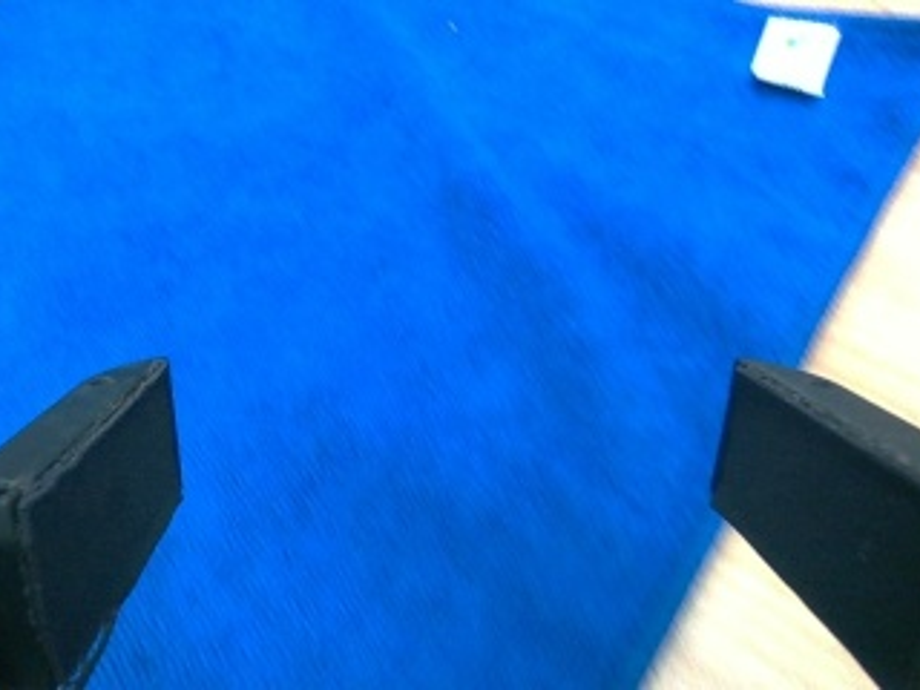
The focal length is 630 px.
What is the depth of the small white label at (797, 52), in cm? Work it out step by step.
Real span: about 2.2 cm
Opposite edges: (761, 42), (830, 62)
Span in pixels = sqrt((830 - 761)^2 + (62 - 42)^2) = 72 px
Distance = focal length * real span / span in pixels = 630 * 2.2 / 72 = 19.2 cm
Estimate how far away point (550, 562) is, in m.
0.129
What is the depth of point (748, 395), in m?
0.086
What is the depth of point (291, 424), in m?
0.146
